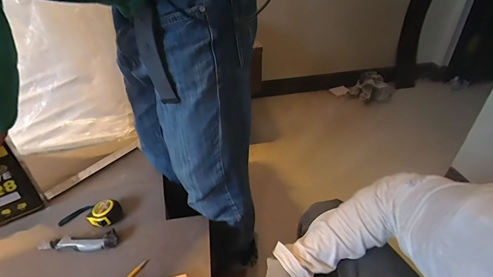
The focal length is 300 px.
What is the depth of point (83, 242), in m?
0.642
